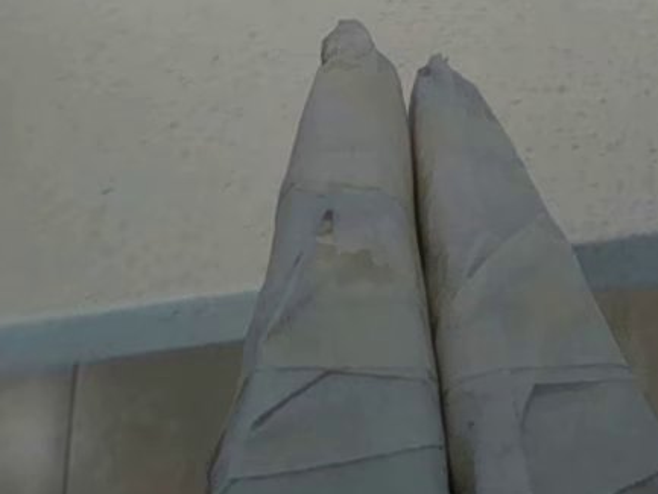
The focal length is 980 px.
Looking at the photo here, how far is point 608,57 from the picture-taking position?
47.0cm

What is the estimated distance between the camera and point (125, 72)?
1.646 ft

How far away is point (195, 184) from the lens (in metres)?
0.45

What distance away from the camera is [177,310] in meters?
0.42

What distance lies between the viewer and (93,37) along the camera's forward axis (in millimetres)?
521

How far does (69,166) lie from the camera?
46.8cm

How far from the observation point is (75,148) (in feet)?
1.56

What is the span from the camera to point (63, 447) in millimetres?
1318

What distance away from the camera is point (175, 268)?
1.401ft

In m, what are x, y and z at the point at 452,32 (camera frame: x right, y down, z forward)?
(0.062, -0.108, 0.491)
